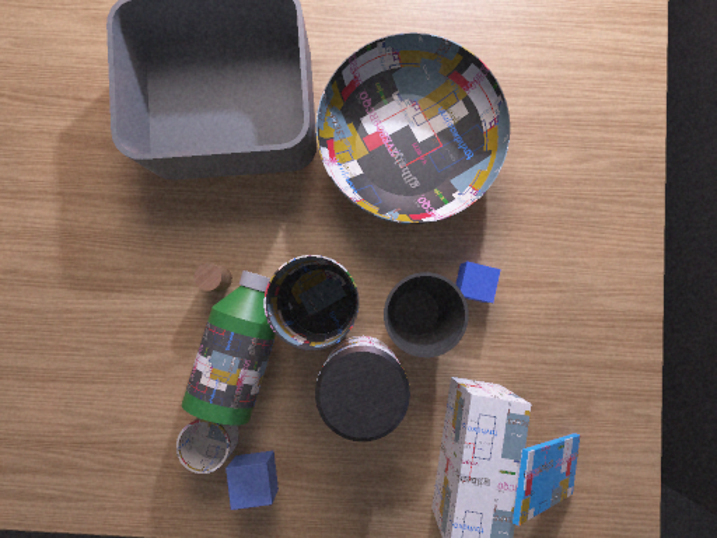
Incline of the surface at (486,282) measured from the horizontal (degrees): 0°
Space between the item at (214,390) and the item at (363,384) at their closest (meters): 0.052m
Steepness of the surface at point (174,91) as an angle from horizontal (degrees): 0°
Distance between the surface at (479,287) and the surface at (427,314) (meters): 0.059m
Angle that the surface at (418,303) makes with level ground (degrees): 0°
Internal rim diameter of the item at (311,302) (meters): 0.073m
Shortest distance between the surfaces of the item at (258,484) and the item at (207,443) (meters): 0.005m
